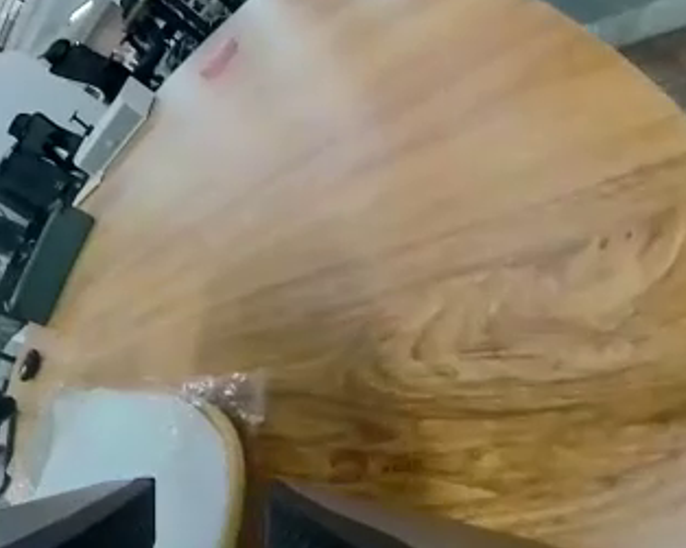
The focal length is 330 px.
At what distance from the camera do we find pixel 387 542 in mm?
60

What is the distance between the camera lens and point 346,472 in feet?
0.41

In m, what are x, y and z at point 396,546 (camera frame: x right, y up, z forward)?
(0.016, -0.055, 0.059)

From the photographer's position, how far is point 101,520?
0.05 meters

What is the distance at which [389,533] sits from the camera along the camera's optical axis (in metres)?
0.06

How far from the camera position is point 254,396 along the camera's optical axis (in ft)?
0.53

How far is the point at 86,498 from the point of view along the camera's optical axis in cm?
5.1

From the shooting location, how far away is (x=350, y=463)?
0.13 m

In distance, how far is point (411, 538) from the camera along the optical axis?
62mm

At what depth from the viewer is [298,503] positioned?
3.00 inches
